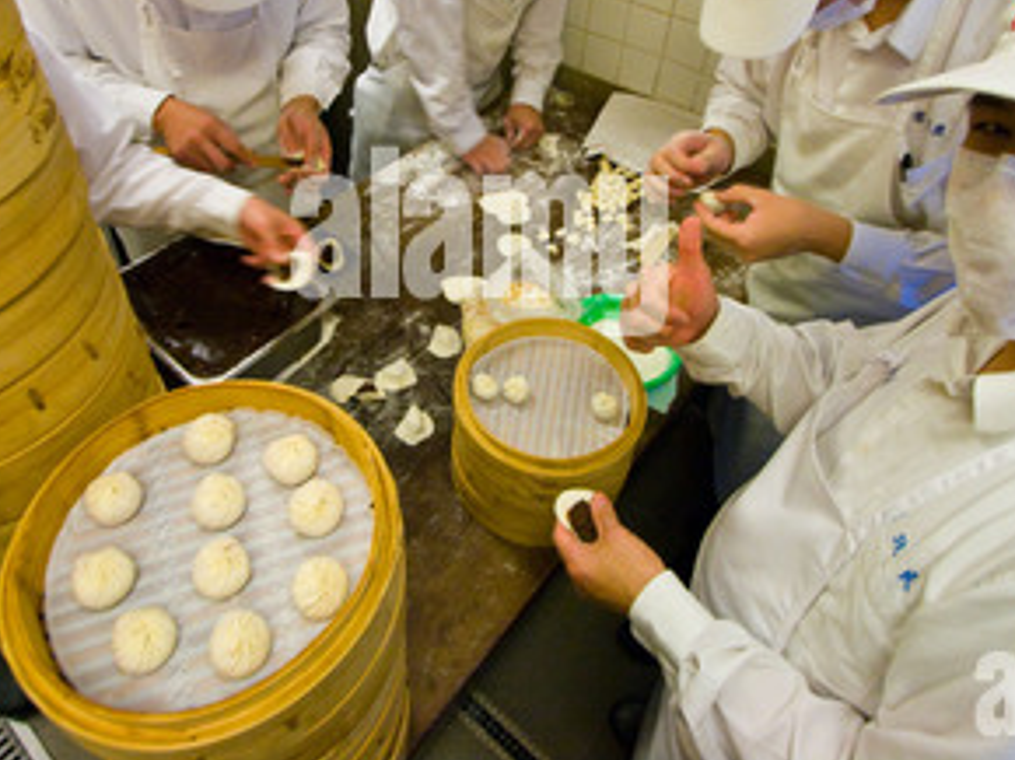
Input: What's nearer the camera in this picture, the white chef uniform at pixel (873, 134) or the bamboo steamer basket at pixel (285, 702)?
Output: The bamboo steamer basket.
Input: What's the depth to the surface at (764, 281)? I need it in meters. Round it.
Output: 1.05 meters.
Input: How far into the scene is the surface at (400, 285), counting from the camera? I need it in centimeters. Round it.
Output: 96 centimeters.
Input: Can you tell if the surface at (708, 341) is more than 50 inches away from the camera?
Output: No.
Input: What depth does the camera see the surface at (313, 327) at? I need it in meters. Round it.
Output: 0.89 meters.
